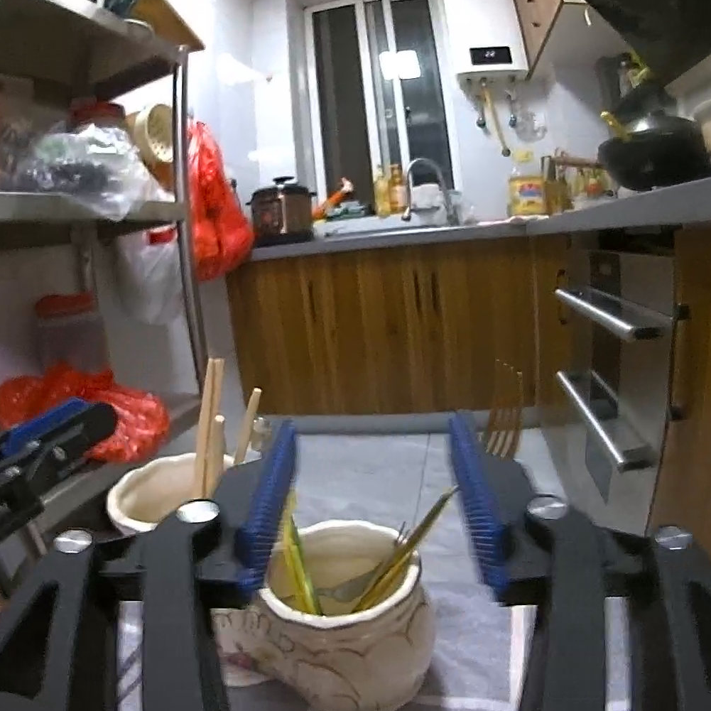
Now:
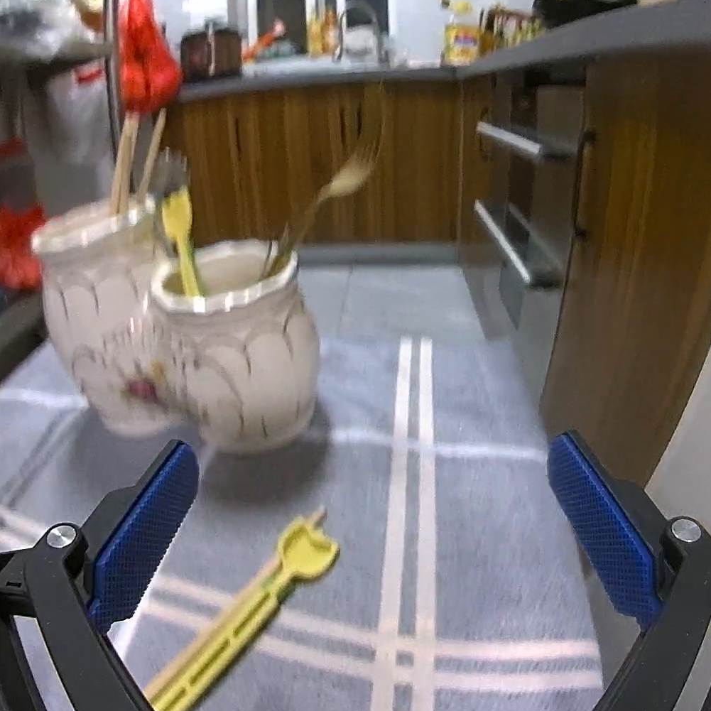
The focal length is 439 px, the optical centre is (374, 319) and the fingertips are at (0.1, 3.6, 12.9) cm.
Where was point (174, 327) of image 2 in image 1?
[286, 631]
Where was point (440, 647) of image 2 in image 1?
out of view
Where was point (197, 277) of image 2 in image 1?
[305, 568]
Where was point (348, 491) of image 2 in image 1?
out of view
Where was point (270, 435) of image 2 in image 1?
[383, 708]
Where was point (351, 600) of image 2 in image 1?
out of view
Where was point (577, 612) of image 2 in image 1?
out of view
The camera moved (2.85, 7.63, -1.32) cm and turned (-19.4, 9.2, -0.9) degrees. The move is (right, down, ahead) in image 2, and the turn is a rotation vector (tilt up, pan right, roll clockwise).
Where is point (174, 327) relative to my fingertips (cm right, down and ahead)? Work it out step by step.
Same point in image 1: (286, 631)
Lens distortion: too large to triangulate
Estimated depth: about 20.0 cm
Right of the camera: about -9.9 cm
Down from the camera: about 0.4 cm
From the fingertips = (right, down, depth) - fingertips = (-9.9, 0.4, 20.0) - (0.1, 3.6, 12.9) = (-10.0, -3.2, 7.1) cm
Is that point where the fingertips would close? no
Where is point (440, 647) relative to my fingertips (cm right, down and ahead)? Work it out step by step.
Same point in image 1: out of view, so can't triangulate
Estimated depth: about 13.6 cm
Right of the camera: about 2.6 cm
Down from the camera: about 13.0 cm
From the fingertips = (right, down, depth) - fingertips = (2.6, 13.0, 13.6) - (0.1, 3.6, 12.9) = (2.5, 9.4, 0.7) cm
Is that point where the fingertips would close? no
